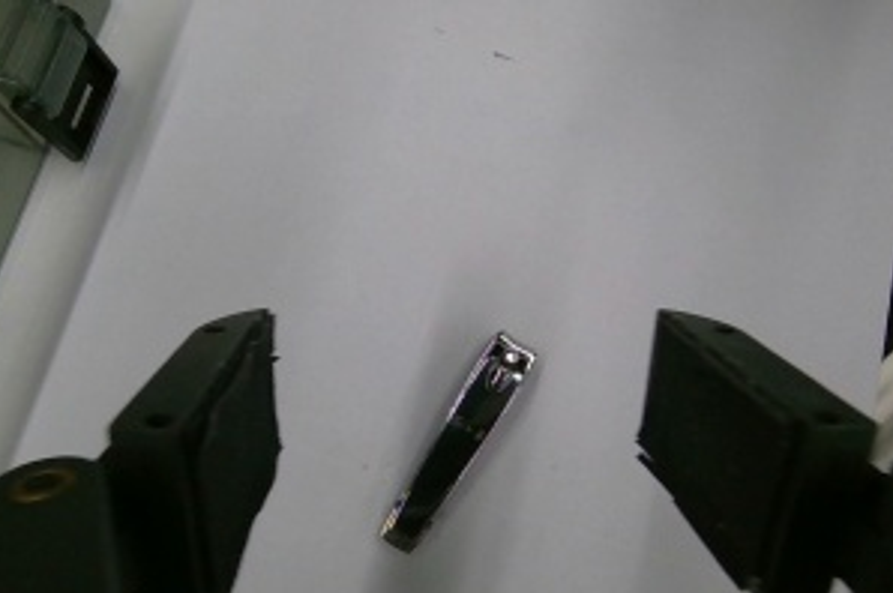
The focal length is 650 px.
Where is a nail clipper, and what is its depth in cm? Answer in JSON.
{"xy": [459, 444], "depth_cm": 15.2}
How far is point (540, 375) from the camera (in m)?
0.166
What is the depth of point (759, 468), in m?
0.079
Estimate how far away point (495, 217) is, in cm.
17.3
